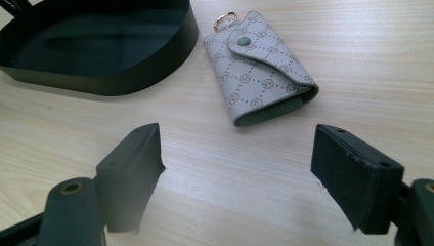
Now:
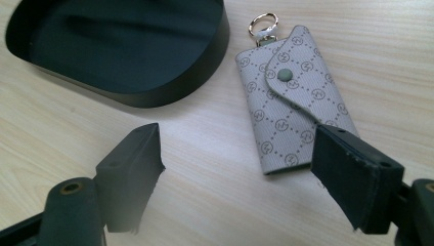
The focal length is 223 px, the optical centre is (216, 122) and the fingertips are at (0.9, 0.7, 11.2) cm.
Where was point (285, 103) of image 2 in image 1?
[247, 62]
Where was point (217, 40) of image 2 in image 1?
[186, 30]
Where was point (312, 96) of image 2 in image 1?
[268, 52]
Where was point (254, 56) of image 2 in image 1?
[218, 36]
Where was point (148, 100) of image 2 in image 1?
[124, 84]
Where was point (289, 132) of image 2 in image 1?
[251, 83]
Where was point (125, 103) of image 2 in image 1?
[100, 93]
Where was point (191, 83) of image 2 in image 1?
[164, 66]
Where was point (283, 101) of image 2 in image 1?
[244, 62]
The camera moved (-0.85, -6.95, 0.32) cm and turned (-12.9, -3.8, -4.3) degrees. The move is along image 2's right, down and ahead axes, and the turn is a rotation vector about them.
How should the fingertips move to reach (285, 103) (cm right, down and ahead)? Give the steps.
In image 1: (247, 62)
Lens distortion: small
Corrected for the turn = (247, 62) rotated by (12.9, 3.8, 4.3) degrees = (273, 6)
Disparity in y = 6 - 103 = -97 px
Pixels from centre = 6 - 122 = -116 px
Depth = (focal length * move down - pixels from centre * move ahead) / disparity = (223 * (-6.95) - (-116) * 0.32) / (-97) = (-1549.85 - (-37.12)) / (-97) = -1512.73 / (-97) = 15.6 cm
Right of the camera = (x - centre x) * depth / focal length = (285 - 216) * 15.6 / 223 = 4.8 cm
Down from the camera = (y - centre y) * depth / focal length = (103 - 122) * 15.6 / 223 = -1.3 cm
From the fingertips = (right, down, depth) - fingertips = (4.8, -1.3, 15.6) - (0.9, 0.7, 11.2) = (3.9, -2.0, 4.4) cm
Is that point where the fingertips would close? no
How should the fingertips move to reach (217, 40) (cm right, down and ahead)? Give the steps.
In image 1: (186, 30)
Lens distortion: small
Corrected for the turn = (186, 30) rotated by (12.9, 3.8, 4.3) degrees = (208, -37)
Disparity in y = -37 - 40 = -77 px
Pixels from centre = -37 - 122 = -159 px
Depth = (focal length * move down - pixels from centre * move ahead) / disparity = (223 * (-6.95) - (-159) * 0.32) / (-77) = (-1549.85 - (-50.88)) / (-77) = -1498.97 / (-77) = 19.5 cm
Right of the camera = (x - centre x) * depth / focal length = (217 - 216) * 19.5 / 223 = 0.1 cm
Down from the camera = (y - centre y) * depth / focal length = (40 - 122) * 19.5 / 223 = -7.2 cm
From the fingertips = (right, down, depth) - fingertips = (0.1, -7.2, 19.5) - (0.9, 0.7, 11.2) = (-0.8, -7.9, 8.3) cm
Is that point where the fingertips would close? no
